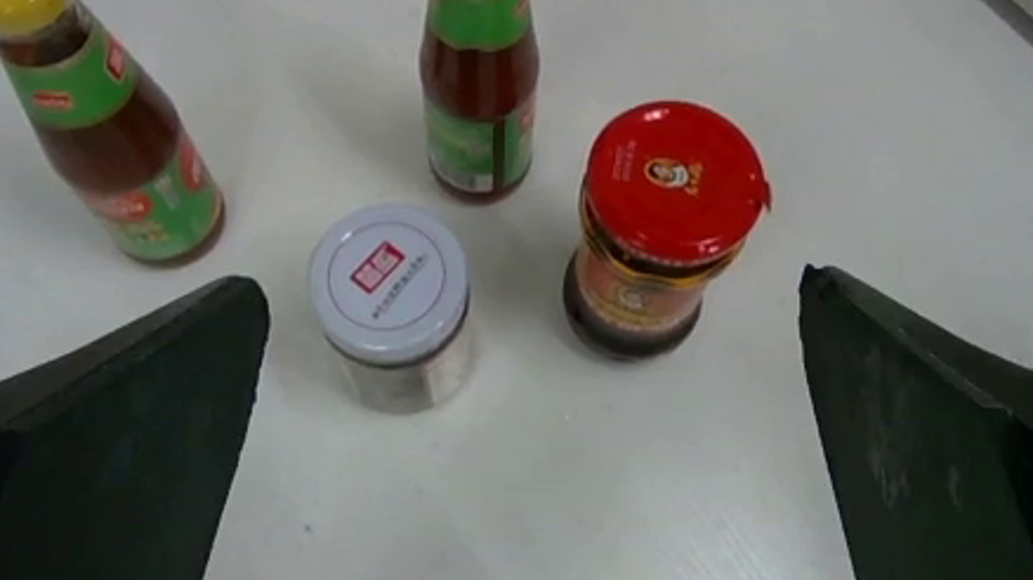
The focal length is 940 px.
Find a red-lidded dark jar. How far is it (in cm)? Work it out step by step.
Pixel: (678, 187)
Edge pixels: (584, 186), (720, 271)
Span in pixels = √((720 − 584)² + (271 − 186)²) = 160 px
Actual span ≈ 5.8 cm
Depth = focal length × actual span / span in pixels = 940 × 5.8 / 160 = 34.1 cm
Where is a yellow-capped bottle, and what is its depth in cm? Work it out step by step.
Pixel: (112, 130)
Edge pixels: (38, 141), (136, 63)
Span in pixels = √((136 − 38)² + (141 − 63)²) = 125 px
Actual span ≈ 4.7 cm
Depth = focal length × actual span / span in pixels = 940 × 4.7 / 125 = 35.3 cm
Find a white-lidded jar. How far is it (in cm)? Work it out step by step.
Pixel: (387, 277)
Edge pixels: (318, 313), (467, 304)
Span in pixels = √((467 − 318)² + (313 − 304)²) = 149 px
Actual span ≈ 5.5 cm
Depth = focal length × actual span / span in pixels = 940 × 5.5 / 149 = 34.7 cm
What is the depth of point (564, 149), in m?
0.497
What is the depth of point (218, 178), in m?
0.473
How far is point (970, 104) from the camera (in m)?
0.531
